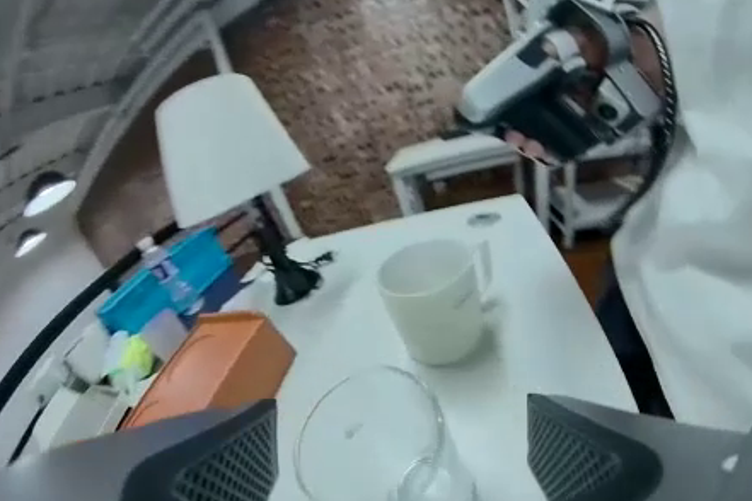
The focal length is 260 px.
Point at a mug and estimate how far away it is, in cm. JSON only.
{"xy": [439, 299], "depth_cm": 19.0}
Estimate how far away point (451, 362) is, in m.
0.246
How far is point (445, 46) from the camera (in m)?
1.462
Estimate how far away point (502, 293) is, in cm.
30.1
